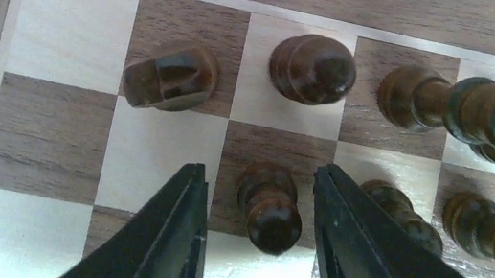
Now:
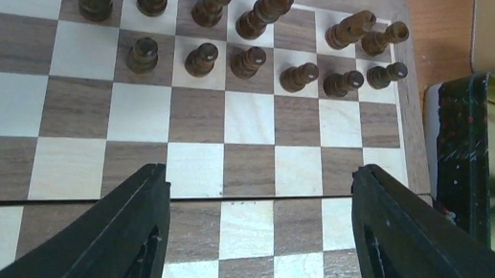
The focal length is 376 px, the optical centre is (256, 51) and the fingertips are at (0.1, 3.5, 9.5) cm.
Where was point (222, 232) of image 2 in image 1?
out of view
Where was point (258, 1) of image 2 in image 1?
out of view
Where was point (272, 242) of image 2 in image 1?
out of view
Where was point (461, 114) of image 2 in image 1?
out of view
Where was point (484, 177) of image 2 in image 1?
out of view
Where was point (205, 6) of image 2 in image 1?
[418, 103]
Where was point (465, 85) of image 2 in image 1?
out of view
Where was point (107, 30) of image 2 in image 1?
[205, 123]
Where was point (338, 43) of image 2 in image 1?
out of view
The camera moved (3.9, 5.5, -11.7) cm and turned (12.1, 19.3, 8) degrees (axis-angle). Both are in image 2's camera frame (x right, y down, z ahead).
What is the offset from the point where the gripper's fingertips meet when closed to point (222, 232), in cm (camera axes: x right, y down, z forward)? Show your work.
Match in image 1: out of view, so can't triangulate
Depth by eye ~ 19.5 cm
Right of the camera = (x - centre x) * depth / focal length = (222 - 256) * 19.5 / 376 = -1.8 cm
Down from the camera = (y - centre y) * depth / focal length = (232 - 51) * 19.5 / 376 = 9.4 cm
Offset = (right, down, depth) - fingertips = (-1.8, 9.4, 19.5) - (0.1, 3.5, 9.5) = (-1.9, 5.9, 10.0) cm
Would closing now pinch that exact spot? no
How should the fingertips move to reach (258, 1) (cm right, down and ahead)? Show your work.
Match in image 1: out of view, so can't triangulate
Depth by eye ~ 20.3 cm
Right of the camera = (x - centre x) * depth / focal length = (258 - 256) * 20.3 / 376 = 0.1 cm
Down from the camera = (y - centre y) * depth / focal length = (1 - 51) * 20.3 / 376 = -2.7 cm
Offset = (right, down, depth) - fingertips = (0.1, -2.7, 20.3) - (0.1, 3.5, 9.5) = (0.0, -6.2, 10.8) cm
Would closing now pinch that exact spot? no
